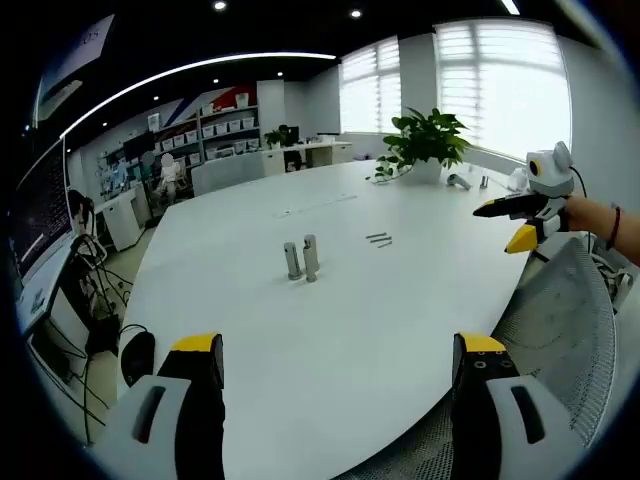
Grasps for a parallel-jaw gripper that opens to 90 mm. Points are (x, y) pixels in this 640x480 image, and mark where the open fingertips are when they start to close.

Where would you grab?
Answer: [[280, 262], [303, 258]]

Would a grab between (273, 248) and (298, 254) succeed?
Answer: No

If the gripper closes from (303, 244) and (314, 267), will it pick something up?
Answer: Yes

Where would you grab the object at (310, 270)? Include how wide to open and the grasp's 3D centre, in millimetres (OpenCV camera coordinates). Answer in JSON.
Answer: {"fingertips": [[297, 250], [323, 257]], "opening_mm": 57, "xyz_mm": [-43, 17, 369]}

